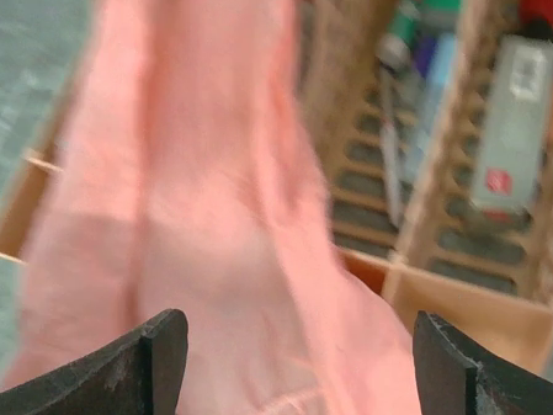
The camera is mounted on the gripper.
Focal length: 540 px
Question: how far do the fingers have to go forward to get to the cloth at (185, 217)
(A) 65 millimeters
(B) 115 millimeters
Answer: B

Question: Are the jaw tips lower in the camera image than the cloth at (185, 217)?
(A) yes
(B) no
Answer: A

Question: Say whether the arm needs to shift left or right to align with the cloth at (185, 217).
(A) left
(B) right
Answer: A

